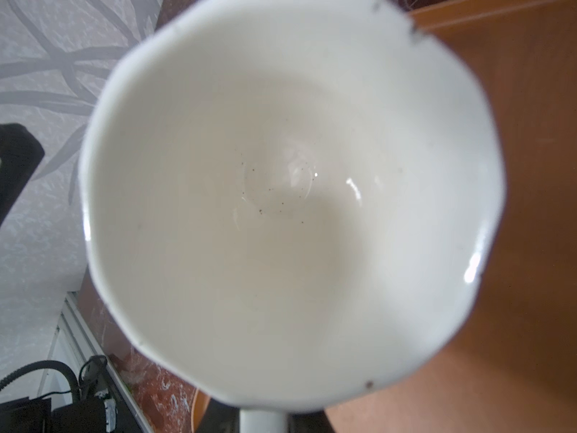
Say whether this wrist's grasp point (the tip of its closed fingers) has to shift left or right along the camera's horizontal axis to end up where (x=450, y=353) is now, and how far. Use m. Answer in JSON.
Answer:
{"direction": "right", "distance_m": 0.104}

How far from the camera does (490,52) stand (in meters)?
0.172

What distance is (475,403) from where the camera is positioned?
142mm

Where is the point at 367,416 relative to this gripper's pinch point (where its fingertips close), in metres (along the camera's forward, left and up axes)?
(0.071, -0.062, -0.071)

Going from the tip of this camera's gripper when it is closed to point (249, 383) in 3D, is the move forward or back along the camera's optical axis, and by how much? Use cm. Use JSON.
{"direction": "back", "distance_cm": 3.3}

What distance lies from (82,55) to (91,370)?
1.815 feet

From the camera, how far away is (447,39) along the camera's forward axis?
0.613 ft

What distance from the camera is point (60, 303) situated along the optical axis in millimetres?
483

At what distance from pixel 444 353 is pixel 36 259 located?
669mm

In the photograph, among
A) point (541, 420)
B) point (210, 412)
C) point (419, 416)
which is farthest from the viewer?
point (419, 416)

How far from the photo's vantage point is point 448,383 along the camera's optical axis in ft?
0.488

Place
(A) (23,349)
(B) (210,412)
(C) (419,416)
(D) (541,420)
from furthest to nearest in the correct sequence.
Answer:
1. (A) (23,349)
2. (C) (419,416)
3. (D) (541,420)
4. (B) (210,412)

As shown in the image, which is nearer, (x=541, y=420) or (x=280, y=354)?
(x=280, y=354)

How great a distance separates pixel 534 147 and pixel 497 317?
91mm

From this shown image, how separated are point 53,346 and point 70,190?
1.064ft

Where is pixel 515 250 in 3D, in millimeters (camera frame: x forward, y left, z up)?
(147, -122, -17)

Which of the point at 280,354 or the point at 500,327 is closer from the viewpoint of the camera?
the point at 280,354

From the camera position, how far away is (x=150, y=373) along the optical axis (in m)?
0.293

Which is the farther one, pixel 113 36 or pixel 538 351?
pixel 113 36

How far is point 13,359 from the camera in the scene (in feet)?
1.421

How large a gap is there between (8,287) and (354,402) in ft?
2.094

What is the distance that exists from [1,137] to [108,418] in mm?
383

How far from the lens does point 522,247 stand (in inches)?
5.76

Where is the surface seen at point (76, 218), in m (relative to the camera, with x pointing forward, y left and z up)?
(0.485, 0.467, -0.005)

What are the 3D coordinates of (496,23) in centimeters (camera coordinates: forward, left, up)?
(17.4, -13.2, 11.6)

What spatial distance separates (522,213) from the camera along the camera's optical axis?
149 mm

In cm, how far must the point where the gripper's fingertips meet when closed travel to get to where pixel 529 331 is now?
14.1
